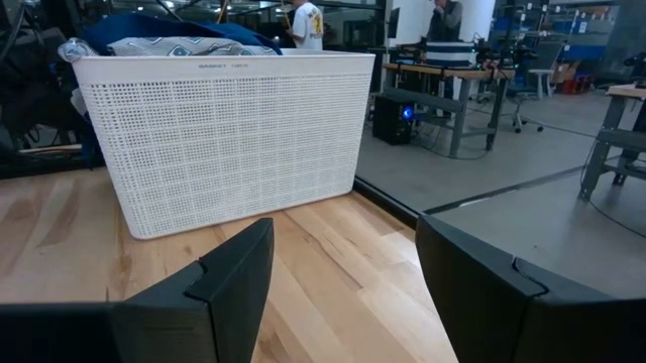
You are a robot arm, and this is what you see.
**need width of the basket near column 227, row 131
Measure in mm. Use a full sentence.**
The estimated width of the basket near column 227, row 131 is 331mm.

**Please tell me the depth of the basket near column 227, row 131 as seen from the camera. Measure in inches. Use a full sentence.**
From where the picture was taken, the basket near column 227, row 131 is about 15.6in away.

